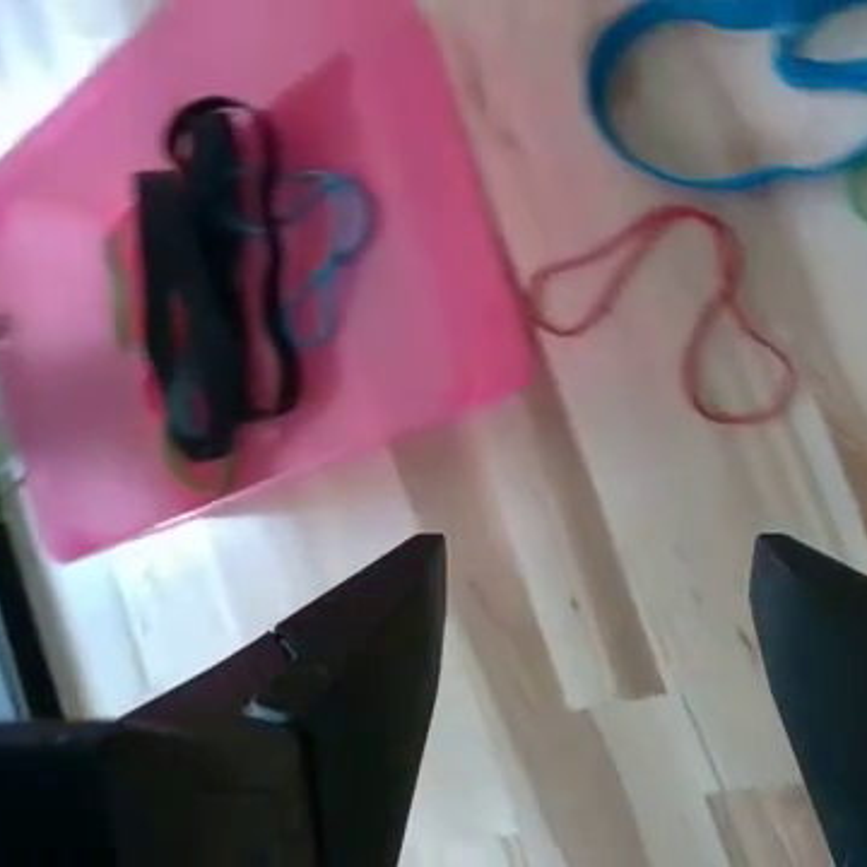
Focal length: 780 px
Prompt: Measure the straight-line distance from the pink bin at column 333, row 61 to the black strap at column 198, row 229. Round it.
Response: From the pink bin at column 333, row 61 to the black strap at column 198, row 229 it is 4 inches.

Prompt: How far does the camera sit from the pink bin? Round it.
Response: The estimated depth of the pink bin from the camera is 13 inches.

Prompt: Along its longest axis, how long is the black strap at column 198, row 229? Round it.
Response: The span of the black strap at column 198, row 229 along its longest direction is 6 inches.

